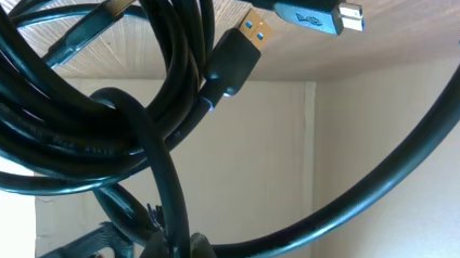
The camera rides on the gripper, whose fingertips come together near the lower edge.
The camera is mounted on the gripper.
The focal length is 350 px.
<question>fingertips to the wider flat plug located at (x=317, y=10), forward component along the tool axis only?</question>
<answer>0.036 metres</answer>
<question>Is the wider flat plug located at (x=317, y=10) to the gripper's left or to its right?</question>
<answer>Right</answer>
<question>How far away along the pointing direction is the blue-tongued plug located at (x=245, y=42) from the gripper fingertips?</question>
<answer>0.058 metres</answer>
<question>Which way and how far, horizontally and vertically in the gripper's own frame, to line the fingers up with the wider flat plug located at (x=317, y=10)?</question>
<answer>0.040 metres right; 0.058 metres up</answer>
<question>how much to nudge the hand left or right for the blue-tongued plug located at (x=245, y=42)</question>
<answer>0.024 metres right</answer>
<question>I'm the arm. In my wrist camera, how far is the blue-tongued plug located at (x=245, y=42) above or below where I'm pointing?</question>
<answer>0.043 metres up</answer>
